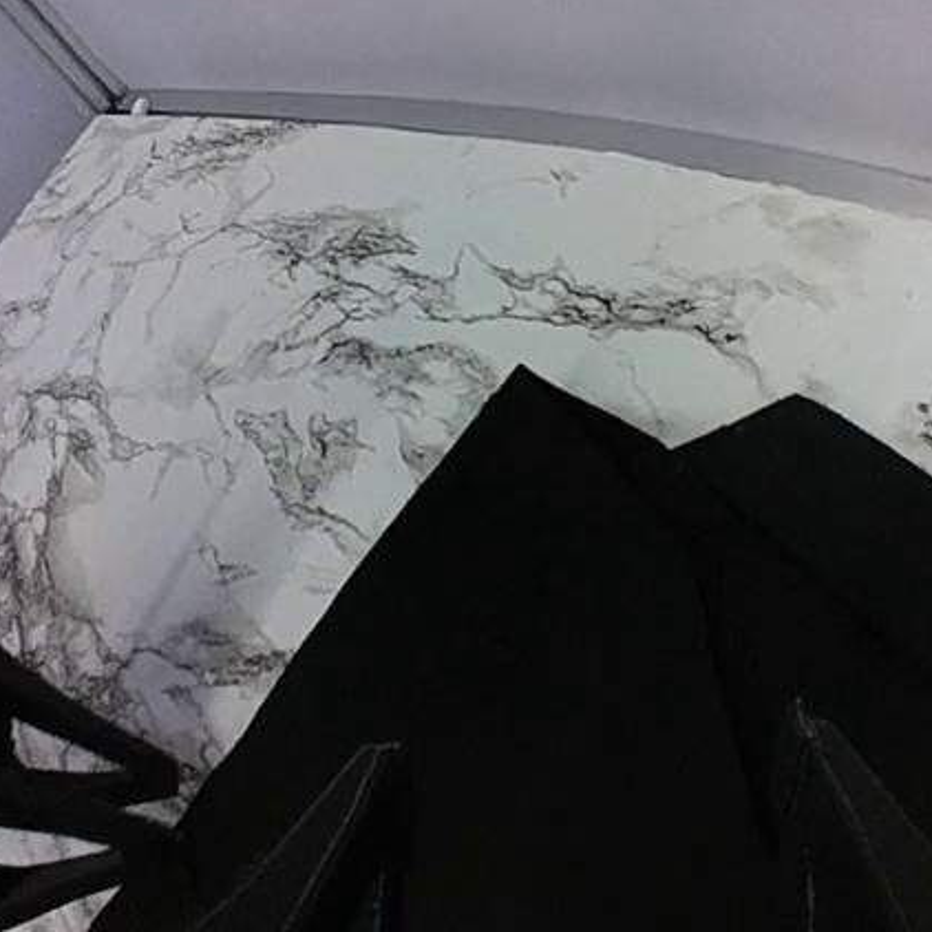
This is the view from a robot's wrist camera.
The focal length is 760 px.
The black cloth @ [592, 617]: how far in front of the fingers, along the direction the hand points?
A) 3.8 inches
B) 5.3 inches
C) 2.6 inches
A
Can you confirm the jaws are lined up with the black cloth @ [592, 617] to within 0.91 inches?
A) Yes
B) No
B
